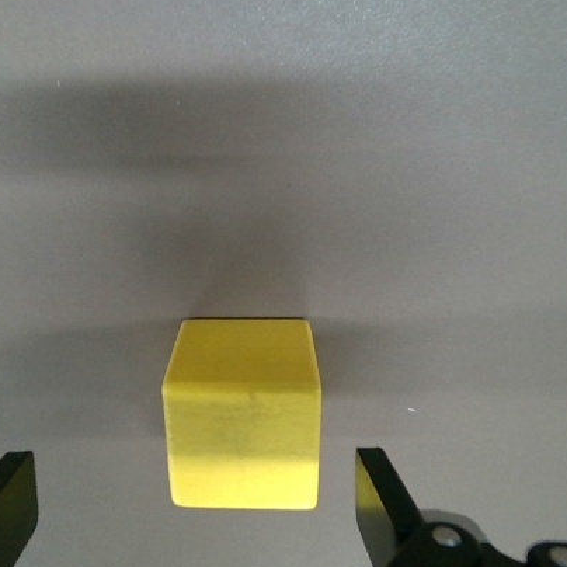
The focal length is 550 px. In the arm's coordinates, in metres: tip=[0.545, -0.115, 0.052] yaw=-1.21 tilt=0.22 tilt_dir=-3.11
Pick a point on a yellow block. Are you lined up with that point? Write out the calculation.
Yellow block: pixel (243, 392)
Going straight down, the gripper lands at: (198, 449)
Offset right in the image ≈ 0.014 m
Offset up in the image ≈ 0.019 m
Image right, in the arm's axes = (cos(yaw), sin(yaw)) = (cos(-1.21), sin(-1.21)) = (0.353, -0.936)
Image up, in the arm's axes = (-sin(yaw), cos(yaw)) = (0.936, 0.353)
Move = offset right · image right + offset up · image up = 0.014 · (0.353, -0.936) + 0.019 · (0.936, 0.353) = (0.023, -0.006) m
New position = tip + move = (0.545, -0.115) + (0.023, -0.006) = (0.568, -0.121) m
Distance to move = √(0.023² + (-0.006)²) = 0.024 m
Lined up (within 0.02 m)? 0.024 ≥ 0.02, so no
